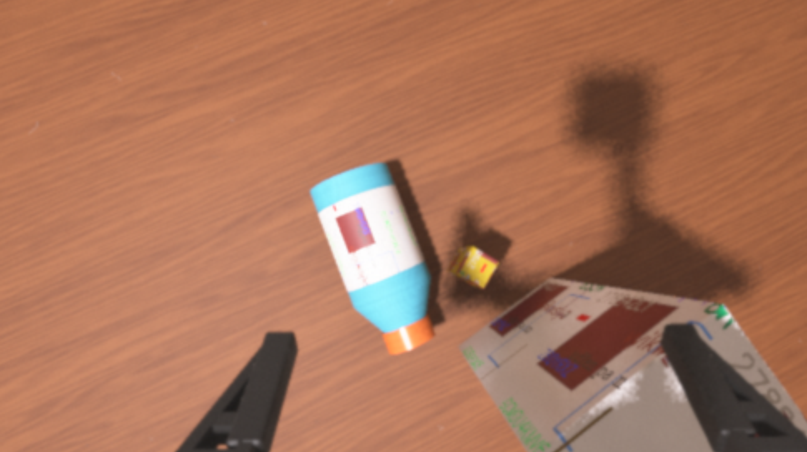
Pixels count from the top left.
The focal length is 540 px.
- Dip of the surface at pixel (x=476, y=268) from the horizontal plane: 0°
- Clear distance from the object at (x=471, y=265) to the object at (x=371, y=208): 1.3 centimeters
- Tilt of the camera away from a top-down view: 3°
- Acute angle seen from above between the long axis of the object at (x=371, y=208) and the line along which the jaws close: 69°
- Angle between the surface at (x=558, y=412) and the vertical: 0°
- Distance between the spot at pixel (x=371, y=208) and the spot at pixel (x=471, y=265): 6.6 centimeters
